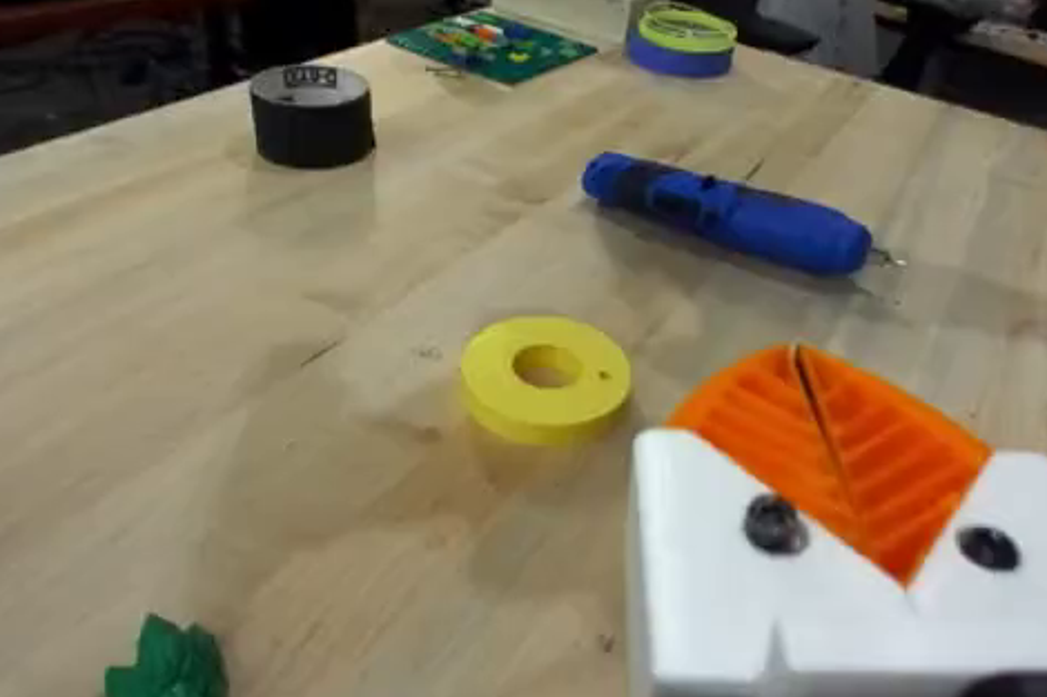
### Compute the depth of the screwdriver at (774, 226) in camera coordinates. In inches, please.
21.4

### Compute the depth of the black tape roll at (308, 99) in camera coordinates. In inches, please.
23.2

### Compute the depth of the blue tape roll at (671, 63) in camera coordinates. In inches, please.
34.0

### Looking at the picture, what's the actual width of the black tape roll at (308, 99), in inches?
3.2

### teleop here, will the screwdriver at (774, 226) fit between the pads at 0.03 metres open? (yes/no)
no

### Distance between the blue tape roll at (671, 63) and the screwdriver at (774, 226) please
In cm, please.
38.6

